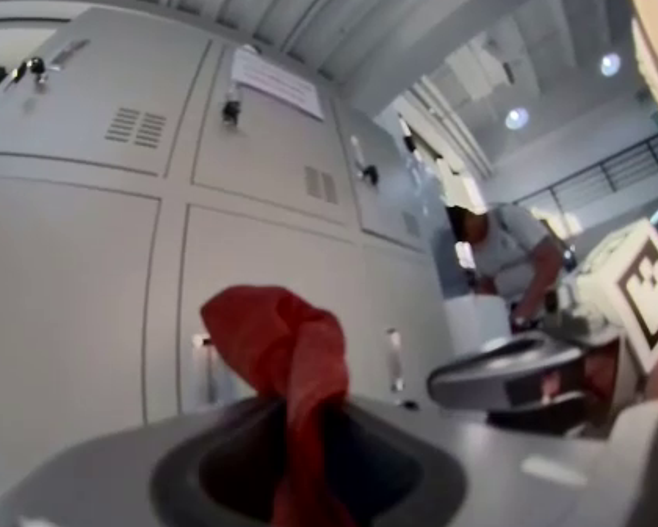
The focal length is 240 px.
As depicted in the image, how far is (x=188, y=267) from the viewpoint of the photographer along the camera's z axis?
0.701 feet

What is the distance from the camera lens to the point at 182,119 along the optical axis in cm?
26.1

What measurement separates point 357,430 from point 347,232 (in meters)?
0.348

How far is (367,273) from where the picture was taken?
0.400 metres

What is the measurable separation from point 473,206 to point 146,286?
6.437 metres

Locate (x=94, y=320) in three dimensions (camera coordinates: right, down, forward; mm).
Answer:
(-197, 46, 140)

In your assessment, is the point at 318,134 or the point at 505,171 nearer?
the point at 318,134

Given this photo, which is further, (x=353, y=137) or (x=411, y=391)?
(x=353, y=137)

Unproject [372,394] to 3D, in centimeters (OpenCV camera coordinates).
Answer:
(6.7, 19.2, 31.9)

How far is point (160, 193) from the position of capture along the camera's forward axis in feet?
0.706

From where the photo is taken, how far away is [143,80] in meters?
0.234

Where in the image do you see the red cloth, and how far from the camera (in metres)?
(276, 339), 0.105 metres

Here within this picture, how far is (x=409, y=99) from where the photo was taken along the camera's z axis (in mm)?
3612

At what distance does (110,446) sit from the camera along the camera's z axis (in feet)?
0.113

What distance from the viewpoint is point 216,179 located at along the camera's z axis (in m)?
0.269

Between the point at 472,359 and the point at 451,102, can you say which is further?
the point at 451,102

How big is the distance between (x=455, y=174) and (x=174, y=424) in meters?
6.607

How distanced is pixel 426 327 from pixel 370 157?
1.382 ft
